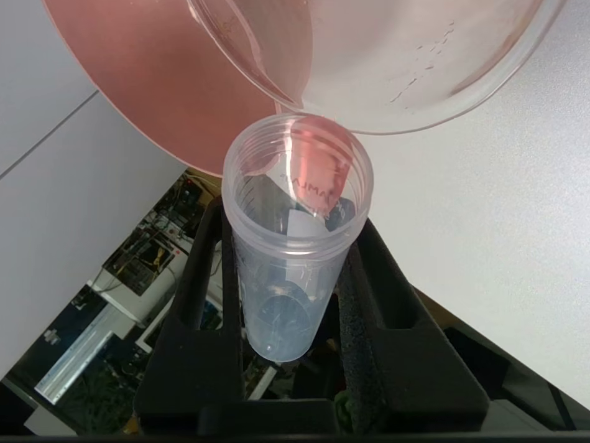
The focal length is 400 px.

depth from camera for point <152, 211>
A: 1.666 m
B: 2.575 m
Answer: B
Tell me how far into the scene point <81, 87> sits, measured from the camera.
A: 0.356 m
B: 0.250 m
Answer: A
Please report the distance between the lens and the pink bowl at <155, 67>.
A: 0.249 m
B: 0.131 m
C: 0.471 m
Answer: A
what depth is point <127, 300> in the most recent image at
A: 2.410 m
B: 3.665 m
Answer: A
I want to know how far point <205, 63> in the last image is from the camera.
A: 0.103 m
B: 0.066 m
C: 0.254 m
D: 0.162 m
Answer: C
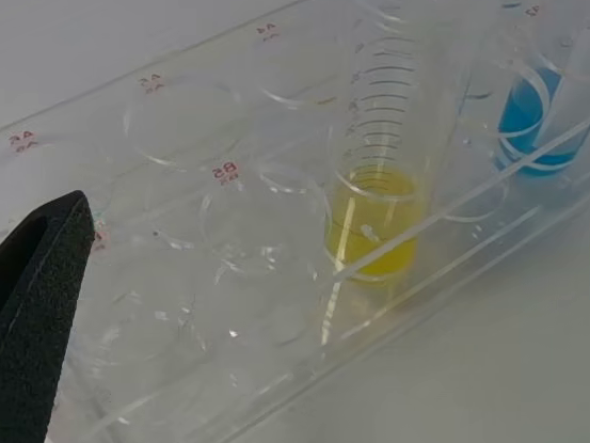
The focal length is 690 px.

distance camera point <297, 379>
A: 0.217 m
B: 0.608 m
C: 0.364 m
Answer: A
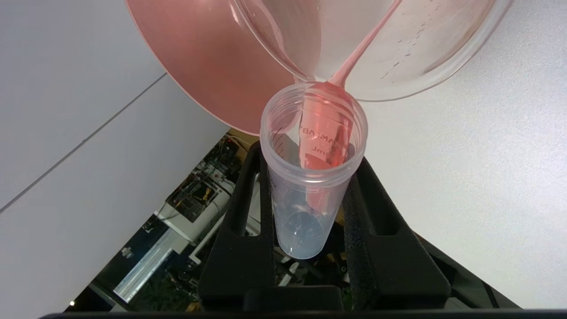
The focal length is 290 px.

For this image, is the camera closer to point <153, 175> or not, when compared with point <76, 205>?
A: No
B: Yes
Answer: A
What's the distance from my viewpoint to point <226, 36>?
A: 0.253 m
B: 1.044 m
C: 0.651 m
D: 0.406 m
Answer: A
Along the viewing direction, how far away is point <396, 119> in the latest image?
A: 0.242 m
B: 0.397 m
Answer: A
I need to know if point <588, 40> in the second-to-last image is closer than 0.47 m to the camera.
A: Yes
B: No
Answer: A
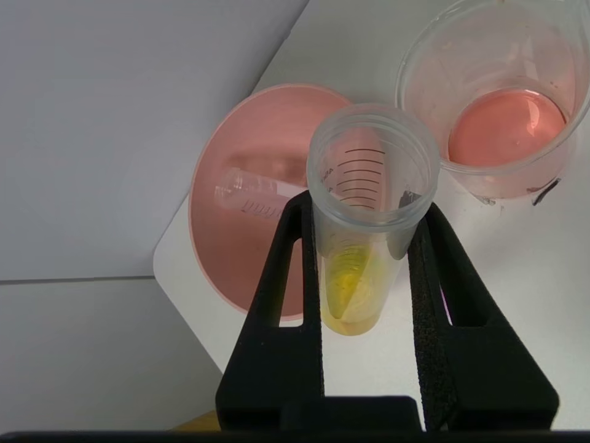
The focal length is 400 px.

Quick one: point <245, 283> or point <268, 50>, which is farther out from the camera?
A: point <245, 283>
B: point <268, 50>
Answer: B
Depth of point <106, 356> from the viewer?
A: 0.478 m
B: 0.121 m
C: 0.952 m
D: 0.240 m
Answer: A
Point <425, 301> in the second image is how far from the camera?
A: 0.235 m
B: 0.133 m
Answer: A
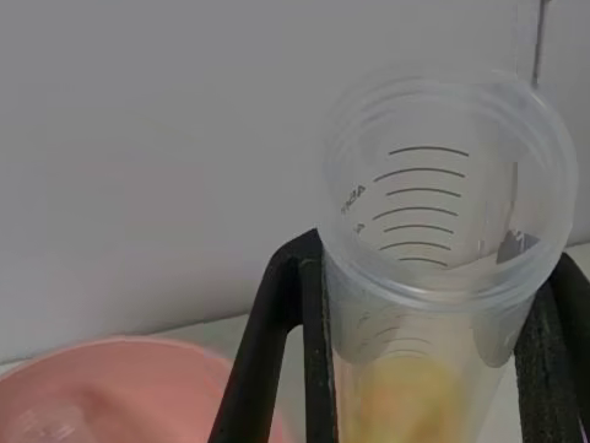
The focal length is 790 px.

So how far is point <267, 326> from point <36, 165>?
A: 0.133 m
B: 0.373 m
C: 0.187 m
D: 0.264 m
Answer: D
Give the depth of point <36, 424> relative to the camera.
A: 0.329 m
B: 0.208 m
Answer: A
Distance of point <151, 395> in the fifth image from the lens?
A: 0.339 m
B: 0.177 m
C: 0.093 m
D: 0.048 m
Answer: A
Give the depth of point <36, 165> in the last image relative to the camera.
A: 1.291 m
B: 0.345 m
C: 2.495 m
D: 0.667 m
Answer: B
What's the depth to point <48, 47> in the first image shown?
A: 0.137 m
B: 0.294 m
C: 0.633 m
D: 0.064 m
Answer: B
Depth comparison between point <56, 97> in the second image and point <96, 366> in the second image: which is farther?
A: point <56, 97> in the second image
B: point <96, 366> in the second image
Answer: A
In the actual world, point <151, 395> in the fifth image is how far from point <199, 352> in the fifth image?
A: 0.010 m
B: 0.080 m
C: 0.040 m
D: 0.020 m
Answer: C
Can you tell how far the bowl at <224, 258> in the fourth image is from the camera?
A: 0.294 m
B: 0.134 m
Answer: A
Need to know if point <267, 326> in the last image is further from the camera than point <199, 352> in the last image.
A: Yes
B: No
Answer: B
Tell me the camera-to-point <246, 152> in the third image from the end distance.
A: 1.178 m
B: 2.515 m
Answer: B
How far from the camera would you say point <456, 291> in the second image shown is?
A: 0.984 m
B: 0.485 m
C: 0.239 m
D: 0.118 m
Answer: C
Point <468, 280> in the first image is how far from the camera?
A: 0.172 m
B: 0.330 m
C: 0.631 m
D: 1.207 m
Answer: B
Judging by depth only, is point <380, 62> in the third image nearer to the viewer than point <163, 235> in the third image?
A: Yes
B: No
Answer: A
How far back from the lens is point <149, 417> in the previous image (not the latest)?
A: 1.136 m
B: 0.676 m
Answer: B
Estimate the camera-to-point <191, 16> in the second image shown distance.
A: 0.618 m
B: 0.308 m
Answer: B
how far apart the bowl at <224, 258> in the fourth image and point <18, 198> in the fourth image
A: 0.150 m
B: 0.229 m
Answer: A
